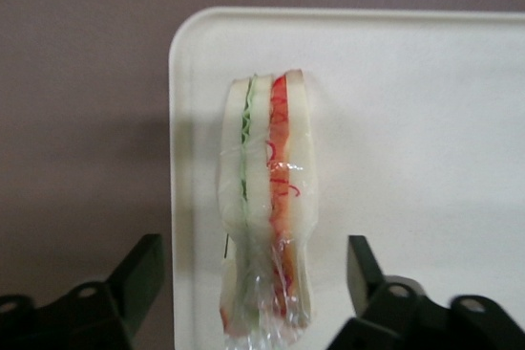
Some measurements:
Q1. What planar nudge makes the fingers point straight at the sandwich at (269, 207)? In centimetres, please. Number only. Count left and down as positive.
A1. [-0.5, -1.0]

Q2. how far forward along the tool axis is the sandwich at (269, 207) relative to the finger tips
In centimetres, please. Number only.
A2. 1.9

